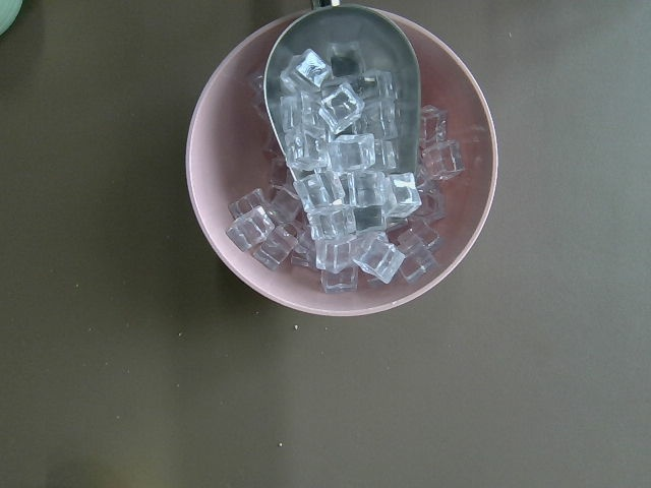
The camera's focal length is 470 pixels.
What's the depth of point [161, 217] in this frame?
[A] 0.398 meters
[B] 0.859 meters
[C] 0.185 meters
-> [A]
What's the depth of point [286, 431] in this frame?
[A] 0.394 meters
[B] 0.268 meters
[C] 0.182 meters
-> [A]
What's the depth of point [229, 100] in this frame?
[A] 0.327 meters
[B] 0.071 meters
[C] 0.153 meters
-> [A]
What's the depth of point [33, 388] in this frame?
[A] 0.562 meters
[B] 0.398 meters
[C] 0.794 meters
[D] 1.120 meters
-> [B]
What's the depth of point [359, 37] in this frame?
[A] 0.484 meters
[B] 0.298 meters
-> [B]
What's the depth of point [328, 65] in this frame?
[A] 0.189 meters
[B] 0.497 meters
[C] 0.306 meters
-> [C]
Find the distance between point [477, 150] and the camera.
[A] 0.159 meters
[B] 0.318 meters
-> [B]
